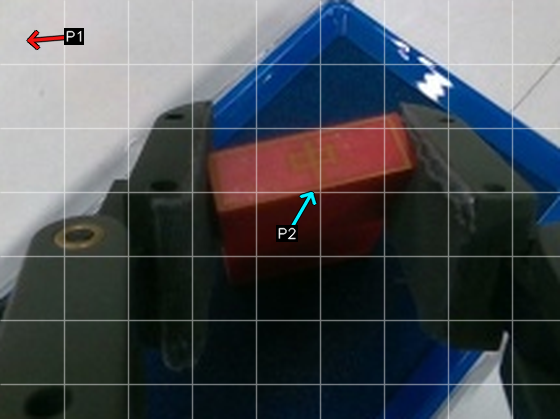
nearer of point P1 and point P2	point P2
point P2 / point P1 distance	0.126 m
